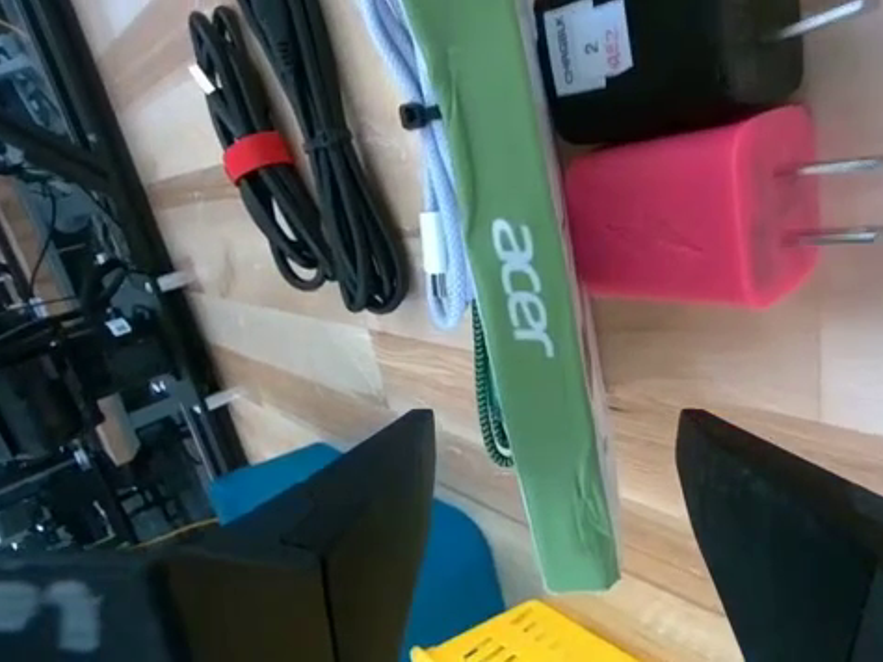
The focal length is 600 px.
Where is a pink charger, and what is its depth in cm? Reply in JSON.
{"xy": [694, 205], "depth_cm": 10.6}
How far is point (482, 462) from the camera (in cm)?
25.8
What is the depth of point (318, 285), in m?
0.276
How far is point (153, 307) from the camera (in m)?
0.493
